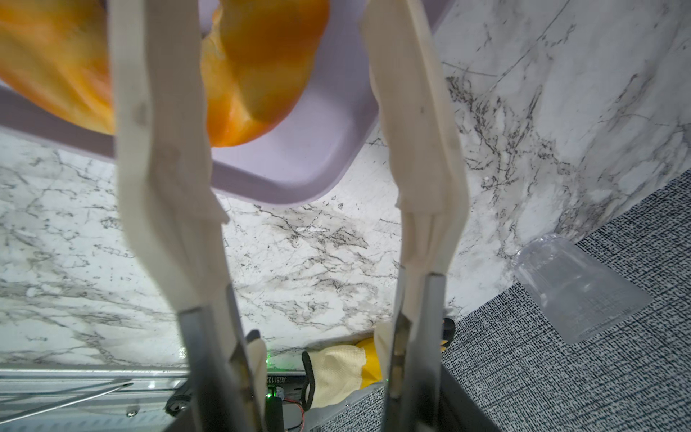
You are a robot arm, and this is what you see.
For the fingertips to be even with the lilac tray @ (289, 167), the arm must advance 0.069 m.
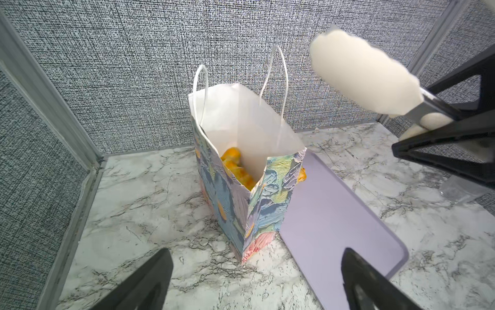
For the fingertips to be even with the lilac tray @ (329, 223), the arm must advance 0.270 m.
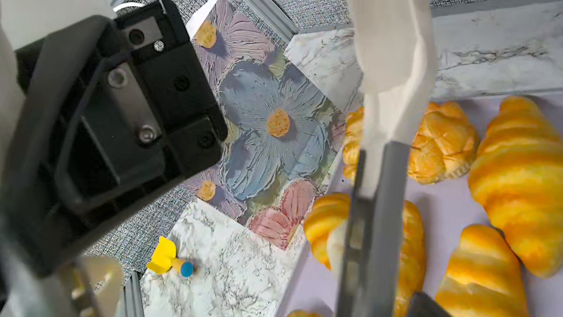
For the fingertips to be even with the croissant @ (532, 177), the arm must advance 0.140 m.
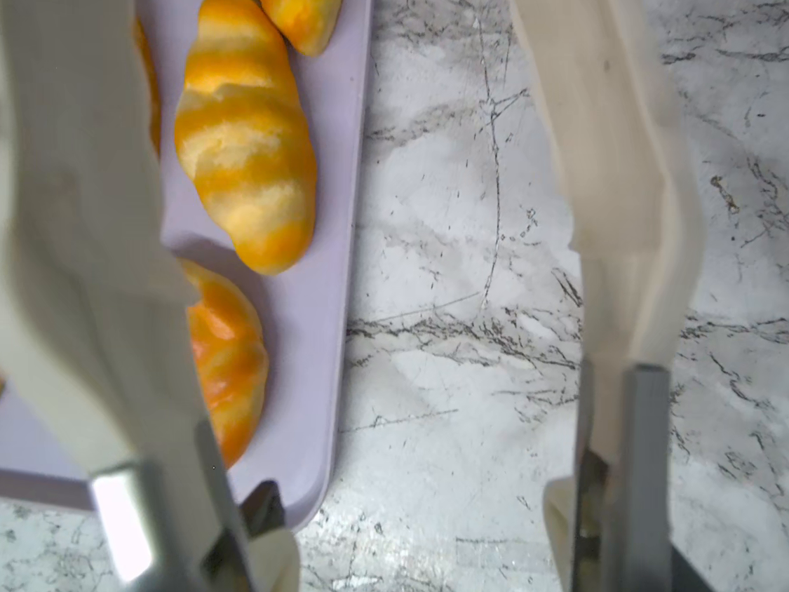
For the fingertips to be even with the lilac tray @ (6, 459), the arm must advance 0.116 m.
